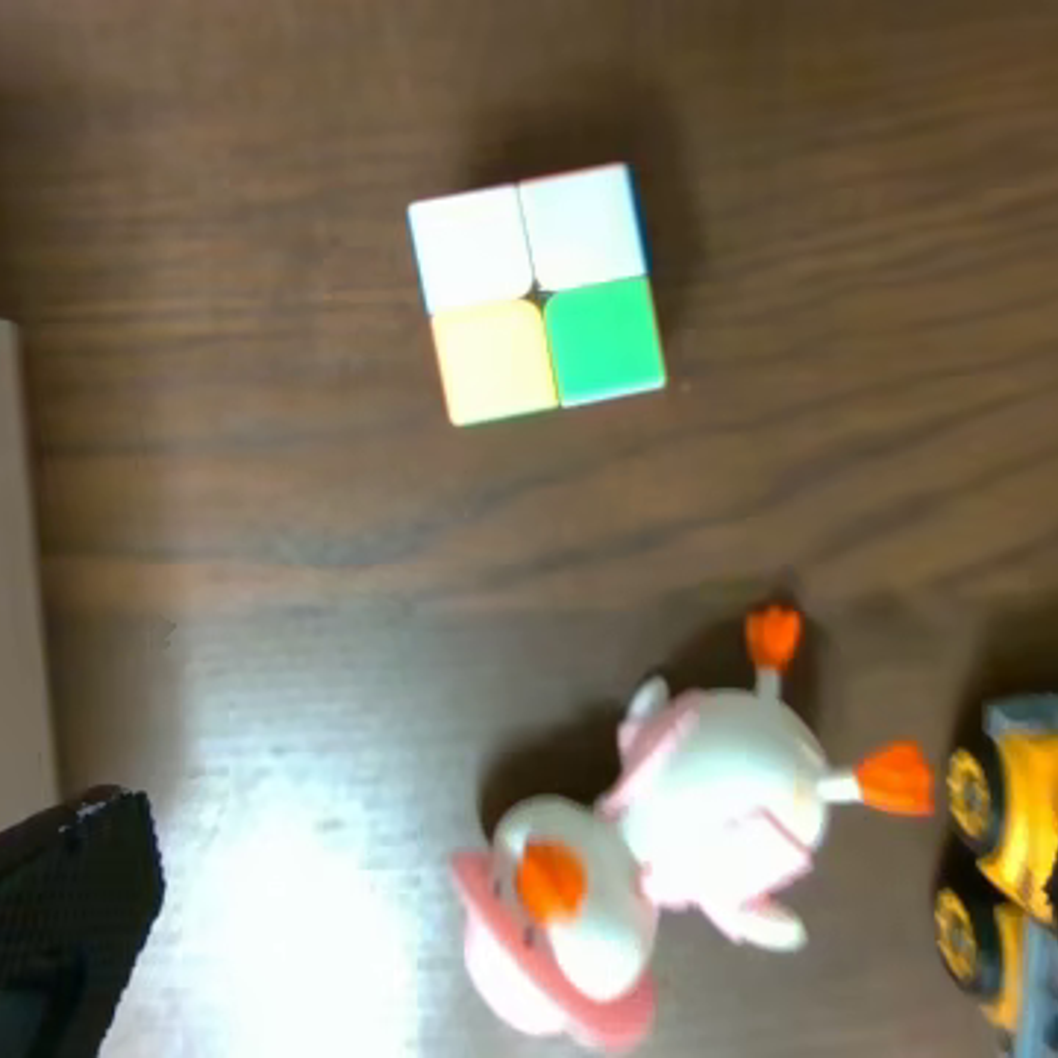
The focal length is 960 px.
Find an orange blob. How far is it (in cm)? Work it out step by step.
Pixel: (551, 877)
Opposite edges: (549, 841), (549, 924)
Span in the image = 924 - 841 = 83 px
Physical span ≈ 1.9 cm
Depth = focal length × physical span / span in the image = 960 × 1.9 / 83 = 22.0 cm
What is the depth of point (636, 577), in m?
0.27
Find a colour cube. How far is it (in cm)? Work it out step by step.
Pixel: (530, 248)
Opposite edges: (517, 185), (559, 404)
Span in the image = √((559 - 517)² + (404 - 185)²) = 223 px
Physical span ≈ 4.9 cm
Depth = focal length × physical span / span in the image = 960 × 4.9 / 223 = 21.1 cm
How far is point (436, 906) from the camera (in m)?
0.28
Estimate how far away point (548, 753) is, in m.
0.28
